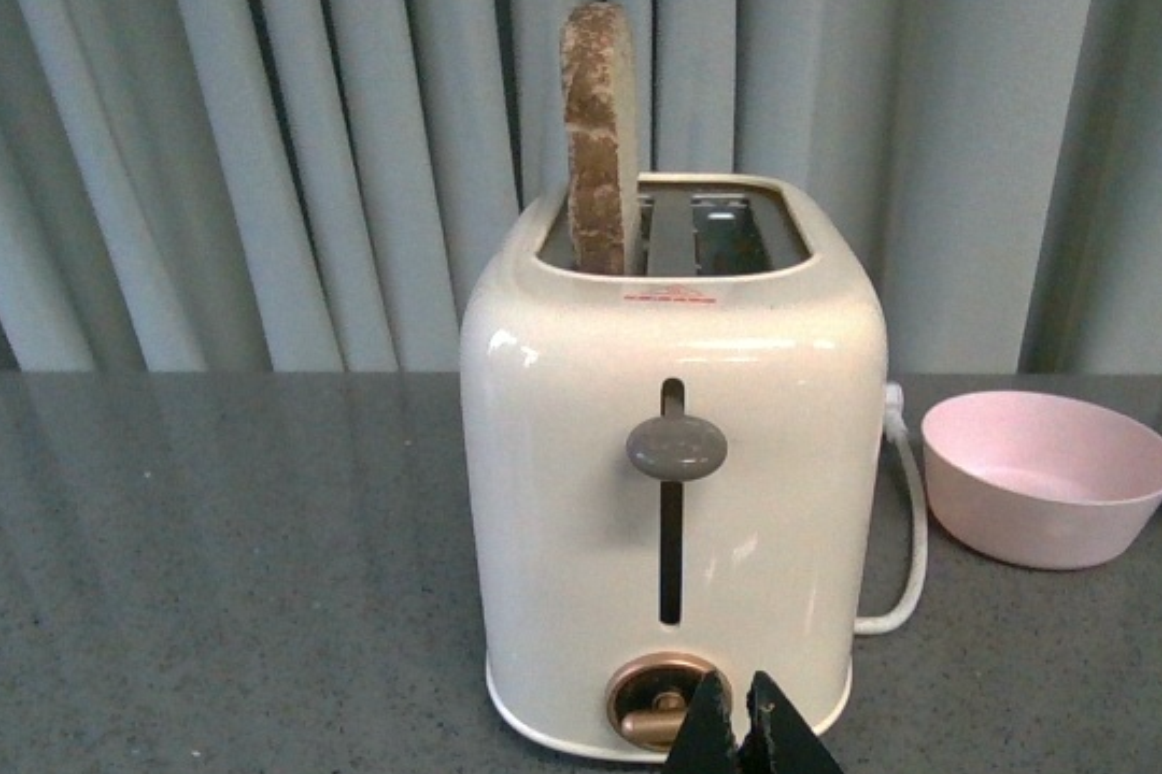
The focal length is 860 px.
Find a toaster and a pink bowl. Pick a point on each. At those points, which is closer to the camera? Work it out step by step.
Toaster: at (672, 422), depth ≈ 20.5 cm
Pink bowl: at (1031, 512), depth ≈ 37.6 cm
Comparison: 20.5 < 37.6
Answer: toaster
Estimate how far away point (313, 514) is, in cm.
44.3
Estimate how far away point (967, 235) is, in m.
0.548
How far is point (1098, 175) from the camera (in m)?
0.553
